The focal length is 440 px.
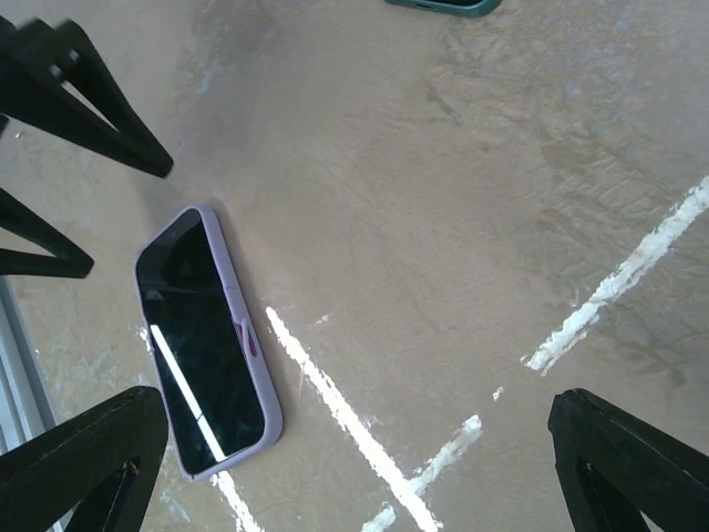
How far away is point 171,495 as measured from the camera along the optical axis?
260 mm

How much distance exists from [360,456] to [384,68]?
0.629ft

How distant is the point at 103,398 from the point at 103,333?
0.047m

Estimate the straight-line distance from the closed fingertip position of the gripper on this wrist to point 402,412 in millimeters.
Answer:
104

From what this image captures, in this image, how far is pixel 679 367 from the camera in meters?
0.145

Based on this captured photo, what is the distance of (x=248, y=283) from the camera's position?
0.823 feet

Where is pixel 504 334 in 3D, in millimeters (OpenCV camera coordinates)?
(61, 28, 175)

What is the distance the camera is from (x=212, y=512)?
242mm

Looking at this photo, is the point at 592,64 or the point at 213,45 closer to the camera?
the point at 592,64

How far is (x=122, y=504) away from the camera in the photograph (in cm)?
8.0

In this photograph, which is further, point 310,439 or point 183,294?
point 183,294

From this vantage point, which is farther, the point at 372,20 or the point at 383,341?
the point at 372,20

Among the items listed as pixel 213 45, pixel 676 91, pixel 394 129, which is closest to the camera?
pixel 676 91

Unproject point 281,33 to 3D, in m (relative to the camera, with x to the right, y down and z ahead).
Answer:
(-0.045, -0.142, 0.266)

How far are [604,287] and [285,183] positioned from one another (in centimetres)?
16.8

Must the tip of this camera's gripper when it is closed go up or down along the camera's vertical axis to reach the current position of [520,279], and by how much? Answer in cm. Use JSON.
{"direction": "up", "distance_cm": 2.7}

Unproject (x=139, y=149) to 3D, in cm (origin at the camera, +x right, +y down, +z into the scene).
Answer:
(-10.6, -5.6, 21.2)

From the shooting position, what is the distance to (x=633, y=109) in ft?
0.532

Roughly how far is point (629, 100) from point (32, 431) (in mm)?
462

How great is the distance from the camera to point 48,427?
345 millimetres

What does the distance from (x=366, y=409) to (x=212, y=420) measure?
0.091 metres

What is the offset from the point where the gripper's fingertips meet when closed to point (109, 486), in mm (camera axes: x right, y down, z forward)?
(-46, 8, -16)

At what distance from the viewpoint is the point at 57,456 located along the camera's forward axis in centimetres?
6.3

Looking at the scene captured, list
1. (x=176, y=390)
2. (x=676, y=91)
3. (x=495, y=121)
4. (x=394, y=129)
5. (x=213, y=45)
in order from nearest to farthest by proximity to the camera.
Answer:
(x=676, y=91) → (x=495, y=121) → (x=394, y=129) → (x=176, y=390) → (x=213, y=45)

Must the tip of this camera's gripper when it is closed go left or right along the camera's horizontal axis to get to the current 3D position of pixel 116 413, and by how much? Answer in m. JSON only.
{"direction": "left", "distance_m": 0.044}

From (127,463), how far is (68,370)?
1.045 ft

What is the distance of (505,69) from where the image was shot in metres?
0.190
